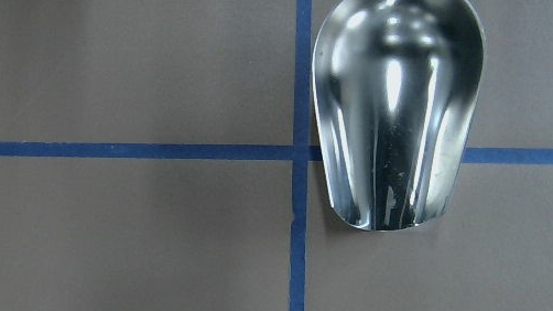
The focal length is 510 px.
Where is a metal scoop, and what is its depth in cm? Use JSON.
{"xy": [400, 97], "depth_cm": 30.4}
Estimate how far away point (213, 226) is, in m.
0.336
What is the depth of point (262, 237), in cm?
33.3
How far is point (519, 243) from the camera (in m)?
0.319
